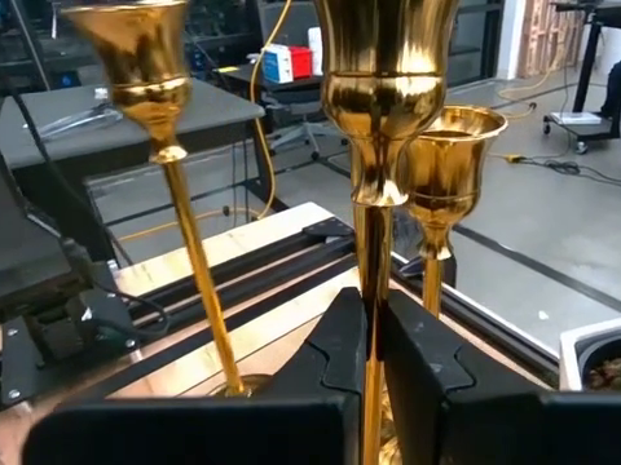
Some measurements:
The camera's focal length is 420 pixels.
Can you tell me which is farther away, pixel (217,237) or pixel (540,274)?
Pixel (540,274).
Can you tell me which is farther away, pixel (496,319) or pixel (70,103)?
Pixel (70,103).
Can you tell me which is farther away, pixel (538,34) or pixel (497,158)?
Pixel (538,34).
